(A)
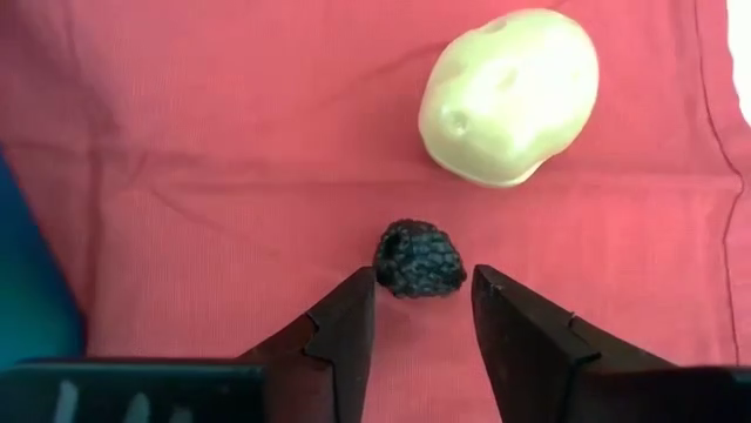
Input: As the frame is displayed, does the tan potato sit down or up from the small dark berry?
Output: up
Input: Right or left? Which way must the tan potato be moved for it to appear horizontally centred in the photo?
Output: left
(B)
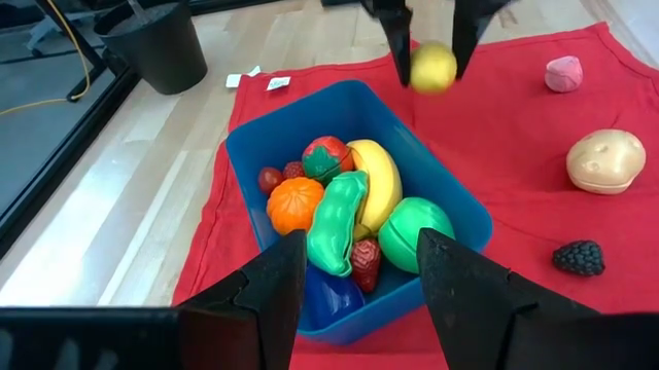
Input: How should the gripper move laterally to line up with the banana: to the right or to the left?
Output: right
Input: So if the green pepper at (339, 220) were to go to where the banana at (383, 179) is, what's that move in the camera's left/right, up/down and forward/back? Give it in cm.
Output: 3 cm to the right / 3 cm up / 4 cm forward
